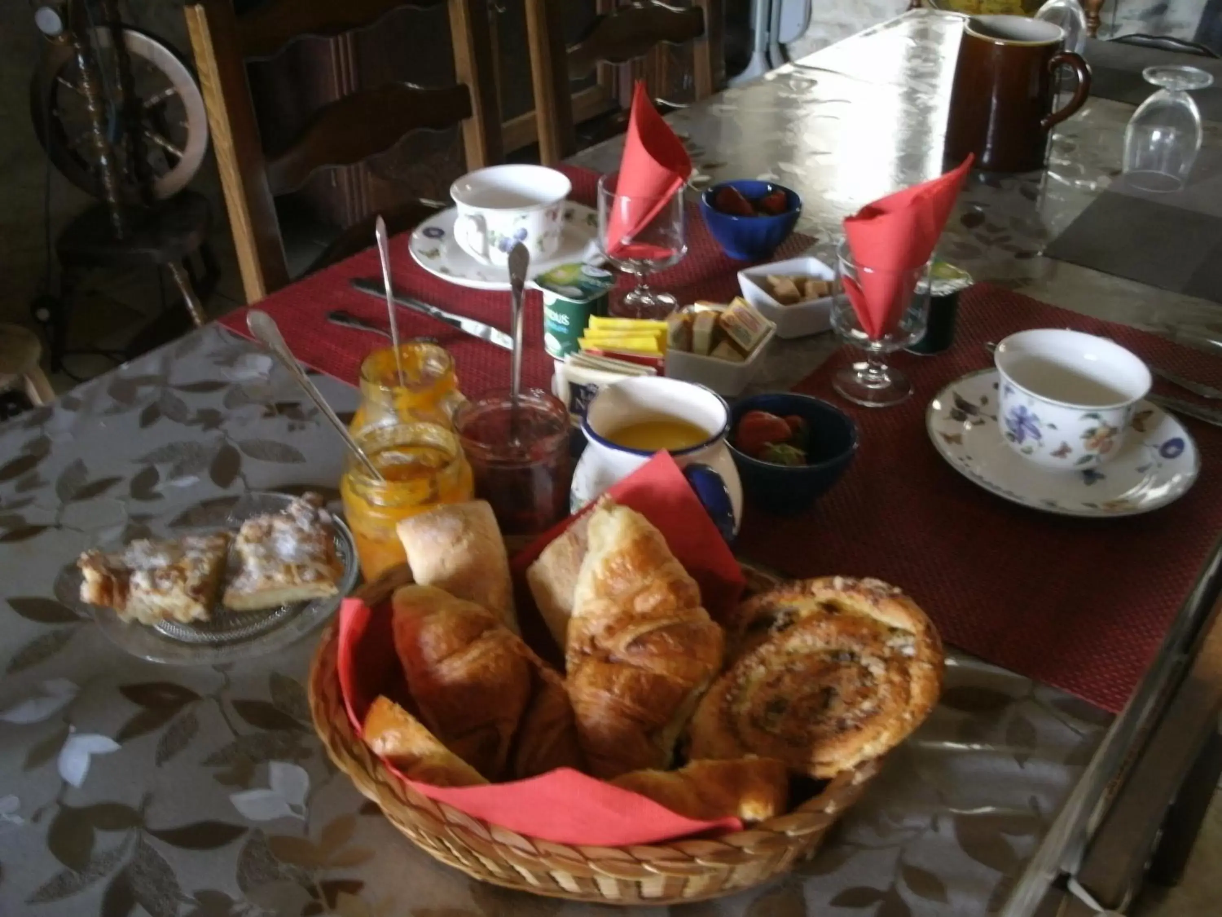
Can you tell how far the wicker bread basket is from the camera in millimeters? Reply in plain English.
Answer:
Judging by eye, the wicker bread basket is 633 mm from the camera.
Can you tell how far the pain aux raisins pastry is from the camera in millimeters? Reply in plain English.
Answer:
Judging by eye, the pain aux raisins pastry is 704 mm from the camera.
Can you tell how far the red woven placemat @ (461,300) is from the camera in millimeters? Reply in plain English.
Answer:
Judging by eye, the red woven placemat @ (461,300) is 1096 mm from the camera.
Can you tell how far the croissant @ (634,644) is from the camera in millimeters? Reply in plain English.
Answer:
Judging by eye, the croissant @ (634,644) is 692 mm from the camera.
